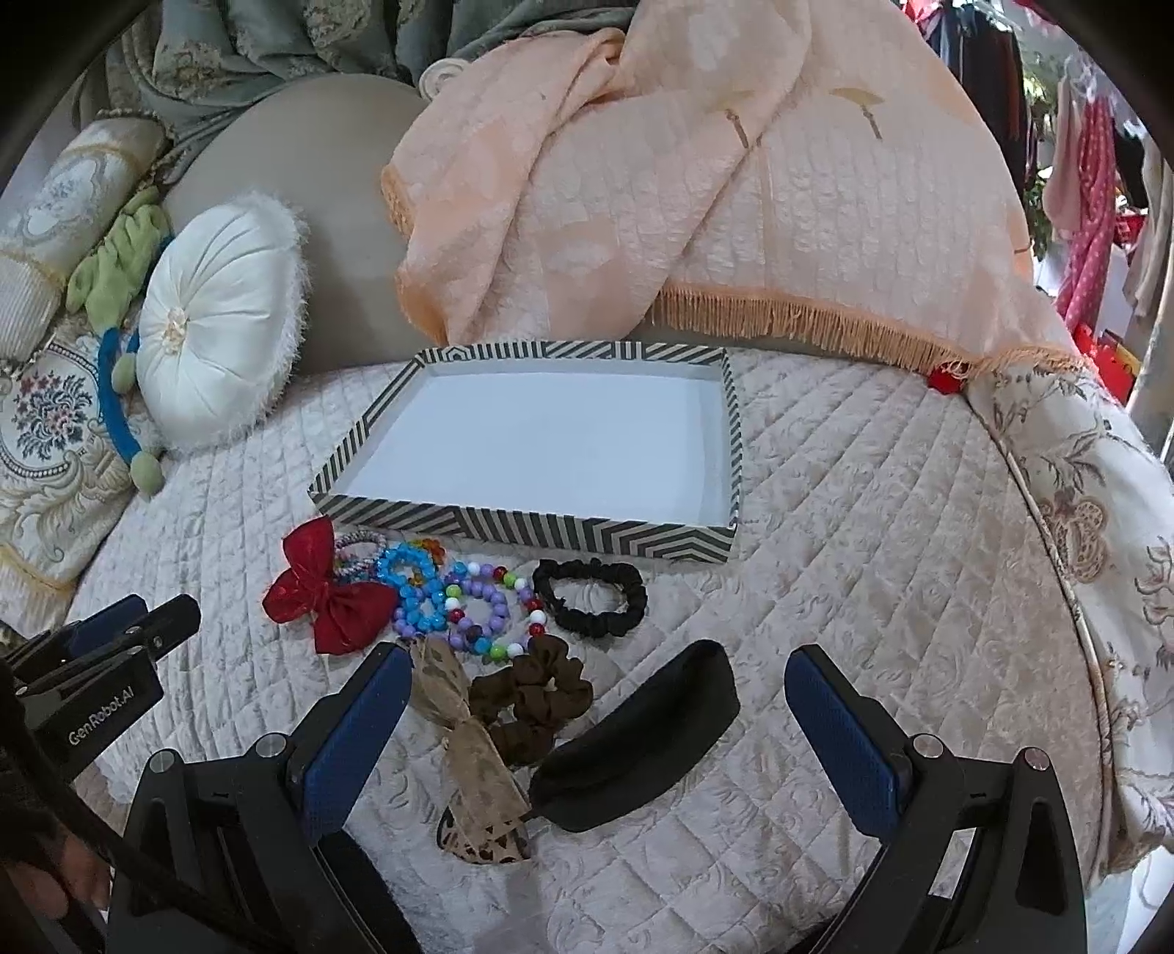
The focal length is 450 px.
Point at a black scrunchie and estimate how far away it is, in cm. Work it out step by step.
Location: (625, 577)
Edge pixels: (542, 600), (646, 595)
Span in pixels = √((646 - 542)² + (600 - 595)²) = 104 px
Real span ≈ 6.1 cm
Distance = focal length × real span / span in pixels = 450 × 6.1 / 104 = 26.4 cm
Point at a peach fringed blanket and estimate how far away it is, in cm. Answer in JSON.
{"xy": [739, 166], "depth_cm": 32.8}
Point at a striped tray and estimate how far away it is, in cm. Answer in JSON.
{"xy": [552, 531], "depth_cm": 28.7}
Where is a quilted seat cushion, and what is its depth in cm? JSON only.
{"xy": [890, 541], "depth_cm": 27.7}
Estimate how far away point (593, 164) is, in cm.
36.6
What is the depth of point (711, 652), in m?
0.186
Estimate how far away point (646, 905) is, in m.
0.155
